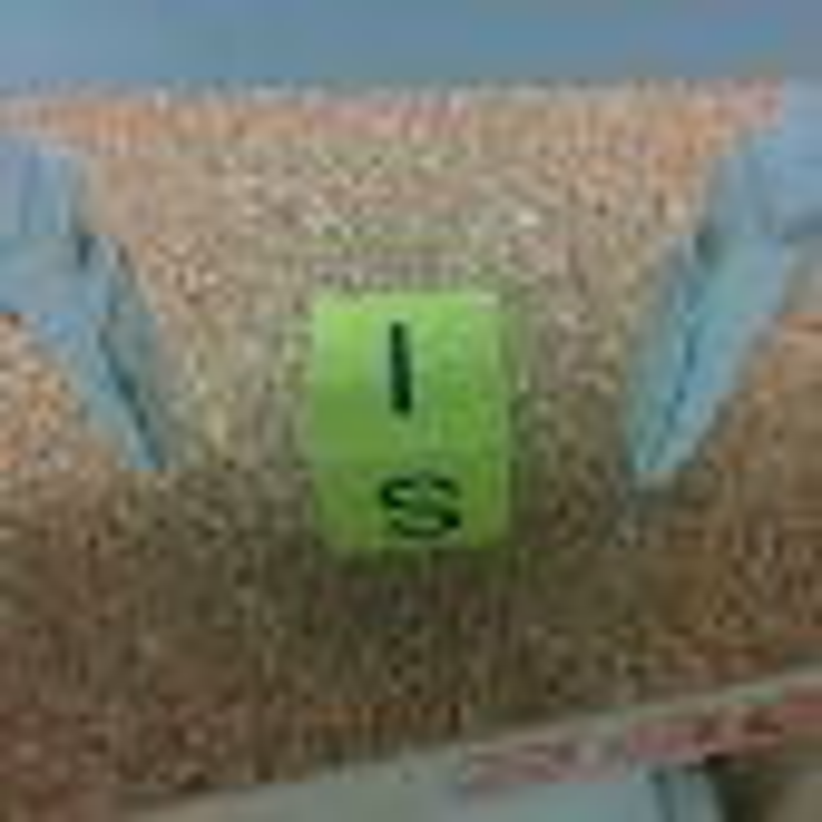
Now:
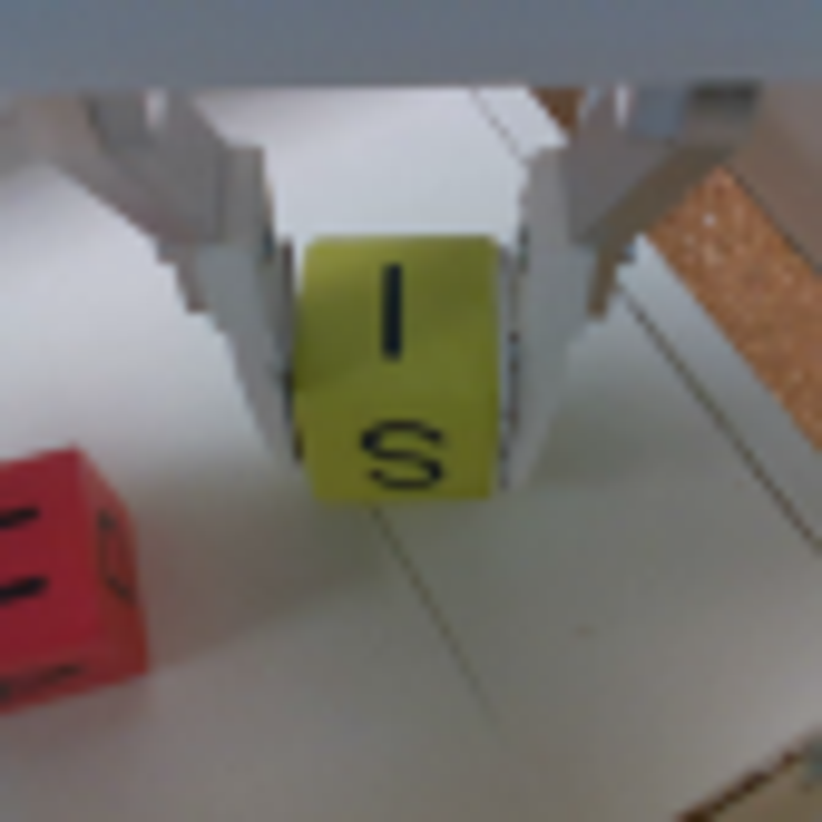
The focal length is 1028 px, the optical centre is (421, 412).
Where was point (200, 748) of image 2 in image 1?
out of view
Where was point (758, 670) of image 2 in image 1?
out of view
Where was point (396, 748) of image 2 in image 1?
out of view
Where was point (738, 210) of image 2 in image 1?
out of view
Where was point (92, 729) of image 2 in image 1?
out of view
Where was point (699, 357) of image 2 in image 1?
out of view
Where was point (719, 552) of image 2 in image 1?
out of view
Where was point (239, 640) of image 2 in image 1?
out of view
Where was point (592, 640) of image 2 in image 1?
out of view
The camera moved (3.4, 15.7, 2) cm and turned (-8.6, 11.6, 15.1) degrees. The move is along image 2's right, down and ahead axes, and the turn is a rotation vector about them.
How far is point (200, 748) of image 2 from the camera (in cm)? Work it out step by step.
Same point in image 1: out of view, so can't triangulate
Depth by eye: about 18.8 cm
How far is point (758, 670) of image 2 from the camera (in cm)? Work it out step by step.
Same point in image 1: out of view, so can't triangulate
Depth by eye: about 19.1 cm
